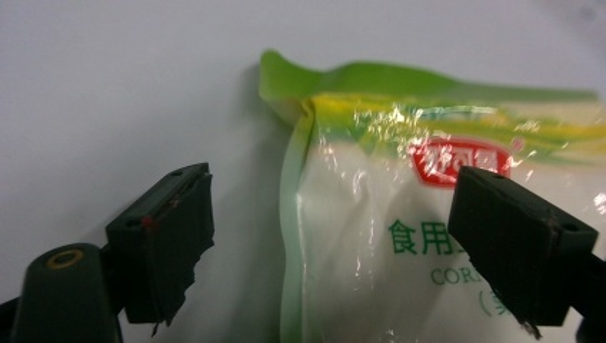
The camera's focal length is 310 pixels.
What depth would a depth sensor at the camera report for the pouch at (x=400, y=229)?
Around 9.6 centimetres.
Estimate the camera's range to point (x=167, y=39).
13.1 centimetres from the camera.
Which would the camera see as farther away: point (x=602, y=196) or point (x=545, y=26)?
I'd go with point (x=545, y=26).
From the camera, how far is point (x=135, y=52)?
It's 12.6 centimetres away.
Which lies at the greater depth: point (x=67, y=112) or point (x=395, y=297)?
The more distant is point (x=67, y=112).
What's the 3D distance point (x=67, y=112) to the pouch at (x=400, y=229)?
About 12.3 centimetres, straight-line.
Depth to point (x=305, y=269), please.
Estimated at 8.6 centimetres.
